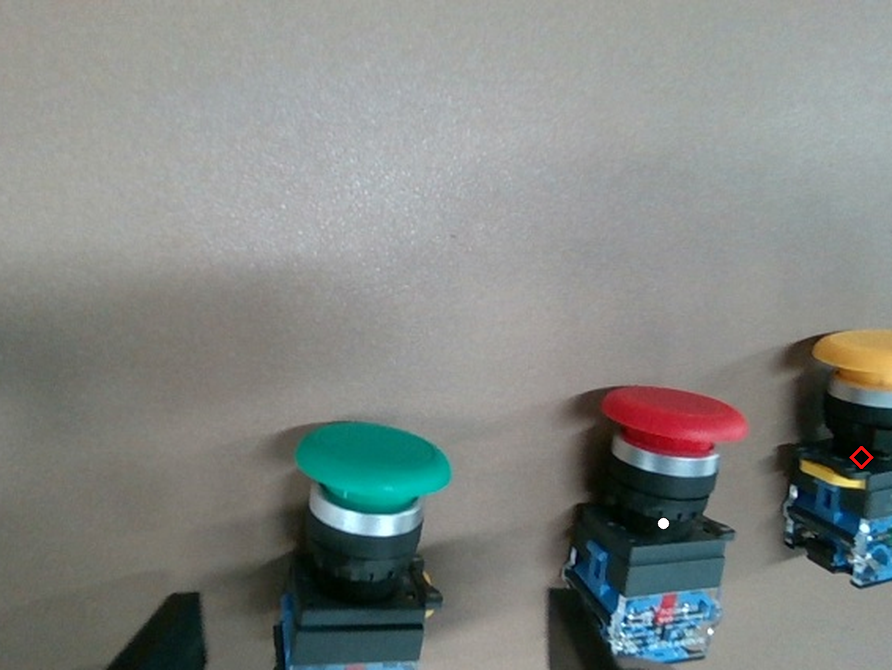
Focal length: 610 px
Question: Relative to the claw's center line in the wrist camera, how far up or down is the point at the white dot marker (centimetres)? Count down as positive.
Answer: -2.1

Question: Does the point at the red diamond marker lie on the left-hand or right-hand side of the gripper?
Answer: right

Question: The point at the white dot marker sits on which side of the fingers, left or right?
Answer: right

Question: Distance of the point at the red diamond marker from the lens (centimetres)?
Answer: 18.8

